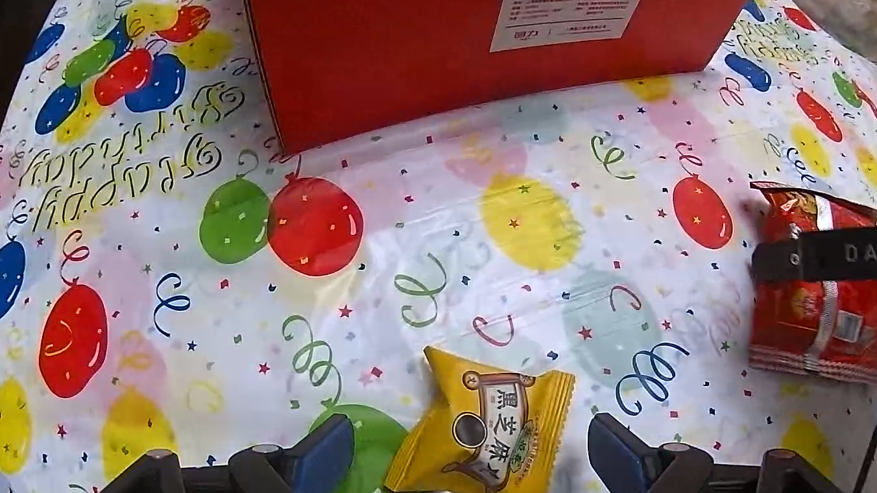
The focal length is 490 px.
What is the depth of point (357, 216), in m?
0.200
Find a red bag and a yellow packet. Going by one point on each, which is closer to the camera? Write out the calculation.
Red bag: at (825, 329), depth ≈ 17.6 cm
Yellow packet: at (486, 440), depth ≈ 15.1 cm
Depths: 15.1 < 17.6
Closer to the camera: yellow packet
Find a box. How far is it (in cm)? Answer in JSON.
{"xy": [374, 27], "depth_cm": 16.1}
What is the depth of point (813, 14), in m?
0.379
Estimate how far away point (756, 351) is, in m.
0.195
